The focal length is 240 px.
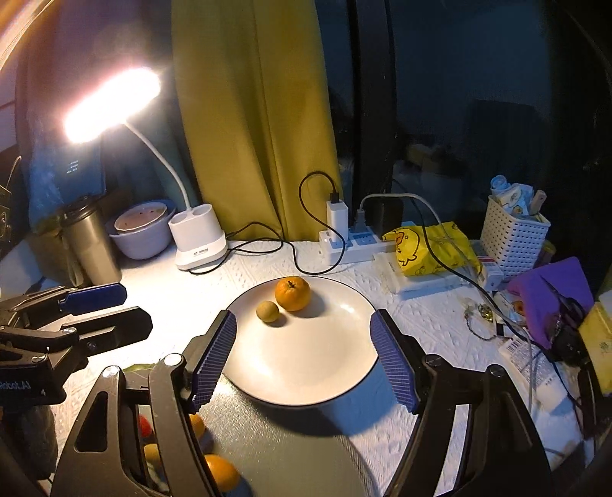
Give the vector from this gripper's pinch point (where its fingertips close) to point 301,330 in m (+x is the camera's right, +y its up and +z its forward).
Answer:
(-0.003, -0.055, 0.130)

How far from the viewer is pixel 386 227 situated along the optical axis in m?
0.354

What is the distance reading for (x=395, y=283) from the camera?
29.6 cm

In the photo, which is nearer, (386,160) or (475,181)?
(386,160)

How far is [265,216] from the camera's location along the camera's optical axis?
0.424m

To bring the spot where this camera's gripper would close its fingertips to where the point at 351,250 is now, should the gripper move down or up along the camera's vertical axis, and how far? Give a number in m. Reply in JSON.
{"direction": "up", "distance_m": 0.036}

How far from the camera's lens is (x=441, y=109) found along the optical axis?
33.9 cm

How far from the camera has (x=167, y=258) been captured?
0.402 m

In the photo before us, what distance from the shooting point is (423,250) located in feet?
0.915

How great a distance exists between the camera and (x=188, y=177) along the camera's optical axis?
1.276ft

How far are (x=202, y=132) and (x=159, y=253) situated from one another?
0.255m

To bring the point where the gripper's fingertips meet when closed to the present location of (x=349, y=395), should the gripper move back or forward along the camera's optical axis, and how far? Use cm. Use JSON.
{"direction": "forward", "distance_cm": 6.1}

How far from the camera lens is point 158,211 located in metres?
0.426

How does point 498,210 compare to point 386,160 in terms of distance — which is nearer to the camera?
point 498,210

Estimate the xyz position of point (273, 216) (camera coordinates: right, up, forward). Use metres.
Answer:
(-0.053, 0.060, 0.422)

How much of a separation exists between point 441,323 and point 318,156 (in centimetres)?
28.5

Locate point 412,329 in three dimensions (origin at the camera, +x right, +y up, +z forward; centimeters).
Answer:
(13.0, -9.4, 24.8)

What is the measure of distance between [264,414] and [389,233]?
285 millimetres

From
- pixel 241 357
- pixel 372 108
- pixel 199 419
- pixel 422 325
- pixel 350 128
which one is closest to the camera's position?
pixel 199 419

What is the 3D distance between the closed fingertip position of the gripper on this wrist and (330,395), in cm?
9.5

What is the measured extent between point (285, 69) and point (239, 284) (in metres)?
0.320

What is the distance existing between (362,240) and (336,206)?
0.231 feet

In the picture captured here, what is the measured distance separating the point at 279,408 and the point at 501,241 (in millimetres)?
371

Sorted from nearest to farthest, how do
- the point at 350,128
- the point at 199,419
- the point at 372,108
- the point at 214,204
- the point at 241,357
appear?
the point at 199,419 < the point at 241,357 < the point at 372,108 < the point at 350,128 < the point at 214,204

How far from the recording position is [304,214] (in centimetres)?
40.6

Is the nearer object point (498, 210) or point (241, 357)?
point (241, 357)

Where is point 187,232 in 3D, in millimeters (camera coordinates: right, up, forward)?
(-204, 32, 384)
